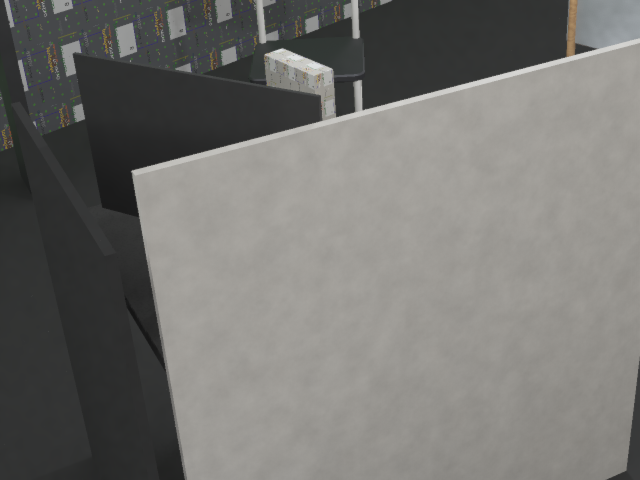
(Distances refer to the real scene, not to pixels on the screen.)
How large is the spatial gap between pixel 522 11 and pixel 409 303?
4.018m

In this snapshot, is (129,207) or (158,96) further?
(129,207)

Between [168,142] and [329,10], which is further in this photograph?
[329,10]

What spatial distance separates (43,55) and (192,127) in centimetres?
282.1

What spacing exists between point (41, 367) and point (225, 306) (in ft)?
5.014

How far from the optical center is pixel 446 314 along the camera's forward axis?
7.084 ft

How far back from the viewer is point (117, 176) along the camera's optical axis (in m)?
2.197

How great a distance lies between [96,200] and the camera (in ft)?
13.649

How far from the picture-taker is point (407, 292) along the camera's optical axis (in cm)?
208.3

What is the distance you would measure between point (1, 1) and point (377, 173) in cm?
237.1

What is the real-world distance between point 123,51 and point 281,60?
8.502 ft

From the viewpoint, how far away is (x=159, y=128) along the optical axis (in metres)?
2.065

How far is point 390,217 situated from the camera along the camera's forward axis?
1979 mm

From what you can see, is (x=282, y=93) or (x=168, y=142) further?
(x=168, y=142)

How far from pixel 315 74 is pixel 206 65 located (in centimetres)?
297.2

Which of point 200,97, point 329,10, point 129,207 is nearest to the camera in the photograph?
point 200,97

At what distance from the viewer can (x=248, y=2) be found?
17.419 ft

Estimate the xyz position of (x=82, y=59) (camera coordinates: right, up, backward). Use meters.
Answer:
(-0.472, 0.359, -2.084)

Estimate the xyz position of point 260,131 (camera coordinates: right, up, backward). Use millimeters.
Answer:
(-110, 200, -1933)

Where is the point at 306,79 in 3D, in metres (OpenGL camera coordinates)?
(-0.031, 0.368, -2.404)

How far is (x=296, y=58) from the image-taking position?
2.475 meters

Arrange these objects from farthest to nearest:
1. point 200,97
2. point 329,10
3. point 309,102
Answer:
point 329,10 → point 200,97 → point 309,102

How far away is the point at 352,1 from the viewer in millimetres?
4161
